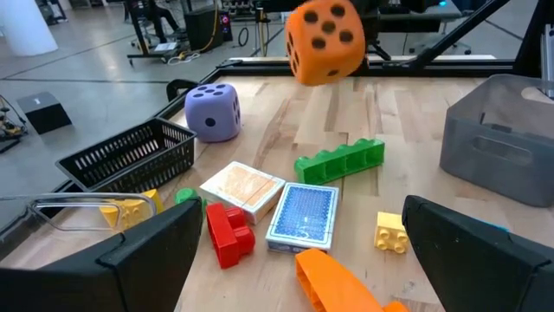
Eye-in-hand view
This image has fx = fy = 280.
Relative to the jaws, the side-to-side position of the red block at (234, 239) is 5.4 cm left.
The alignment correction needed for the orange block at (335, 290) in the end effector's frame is 3.3 cm right and 11.4 cm down.
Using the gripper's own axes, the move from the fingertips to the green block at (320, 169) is 4.2 cm right, 8.1 cm down and 24.1 cm forward.
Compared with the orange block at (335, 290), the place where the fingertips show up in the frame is higher.
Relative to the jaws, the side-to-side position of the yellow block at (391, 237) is 9.7 cm right.
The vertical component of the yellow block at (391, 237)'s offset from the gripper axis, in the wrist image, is 10.7 cm down.
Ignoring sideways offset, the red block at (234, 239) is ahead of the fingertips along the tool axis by 13.0 cm.
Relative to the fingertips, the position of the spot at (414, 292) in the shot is lower.
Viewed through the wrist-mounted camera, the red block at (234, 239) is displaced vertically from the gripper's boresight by 10.9 cm down.
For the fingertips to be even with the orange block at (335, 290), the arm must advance 7.2 cm.
